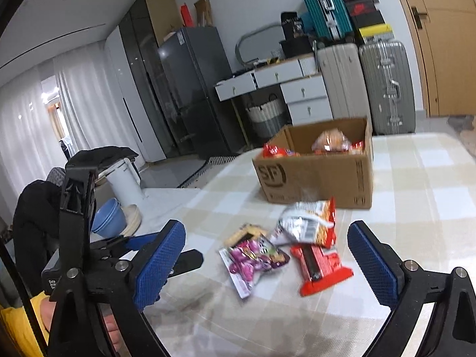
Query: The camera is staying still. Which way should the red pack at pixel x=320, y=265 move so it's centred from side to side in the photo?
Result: Left
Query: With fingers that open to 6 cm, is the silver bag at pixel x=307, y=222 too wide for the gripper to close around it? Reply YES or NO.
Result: YES
